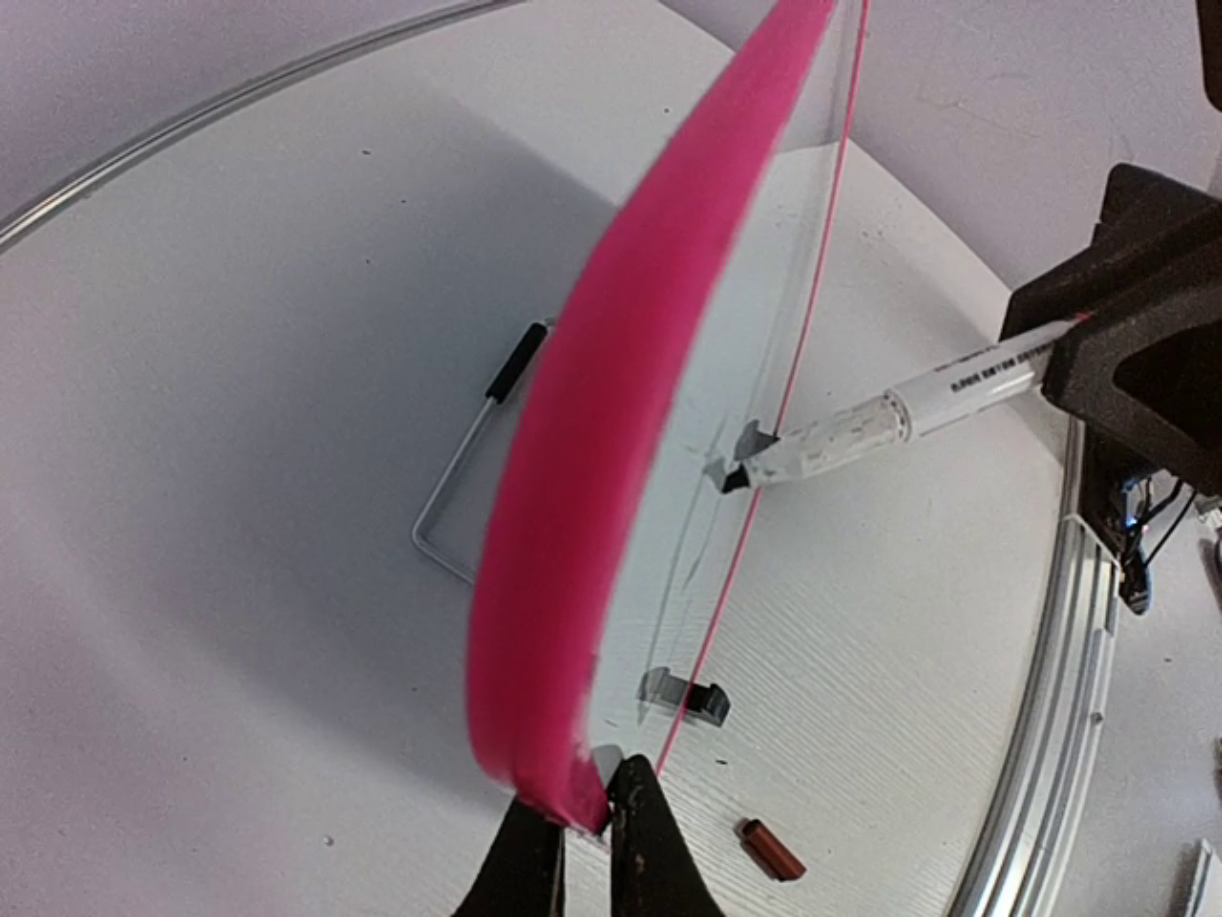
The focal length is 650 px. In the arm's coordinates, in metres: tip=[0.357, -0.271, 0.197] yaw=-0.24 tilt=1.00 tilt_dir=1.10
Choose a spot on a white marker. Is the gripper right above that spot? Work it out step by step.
White marker: at (1003, 371)
Going straight down, the gripper lands at: (450, 773)
Gap right in the picture ≈ 0.060 m
Gap up in the picture ≈ 0.060 m
Picture right, in the arm's axes = (cos(yaw), sin(yaw)) = (cos(-0.24), sin(-0.24)) = (0.971, -0.238)
Picture up, in the arm's axes = (-sin(yaw), cos(yaw)) = (0.238, 0.971)
Move = gap right * picture right + gap up * picture up = 0.060 * (0.971, -0.238) + 0.060 * (0.238, 0.971) = (0.073, 0.044) m
Goal = tip + move = (0.357, -0.271) + (0.073, 0.044) = (0.430, -0.227) m
Distance to move = sqrt(0.073^2 + 0.044^2) = 0.085 m
Lined up (within 0.02 m)? 0.085 >= 0.02, so no
